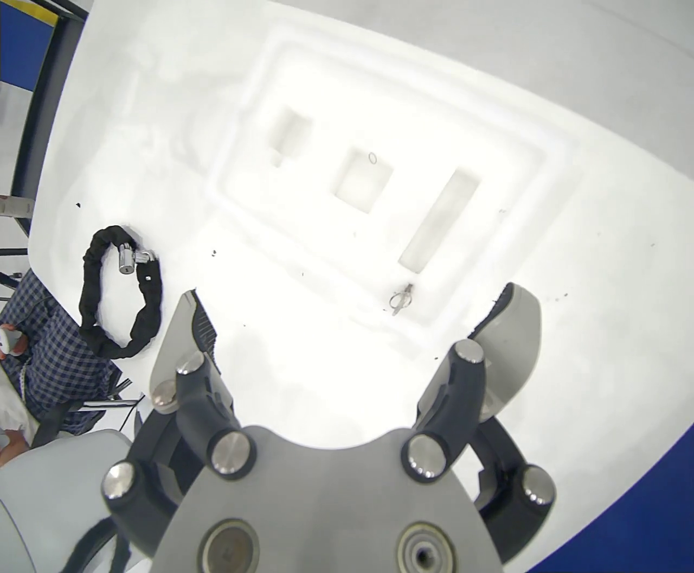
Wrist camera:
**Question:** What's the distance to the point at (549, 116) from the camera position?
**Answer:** 19.5 centimetres, roughly.

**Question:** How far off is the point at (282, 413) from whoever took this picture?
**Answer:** Close to 34.3 centimetres.

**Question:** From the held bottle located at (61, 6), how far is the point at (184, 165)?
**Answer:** I don't see the held bottle anywhere in the frame.

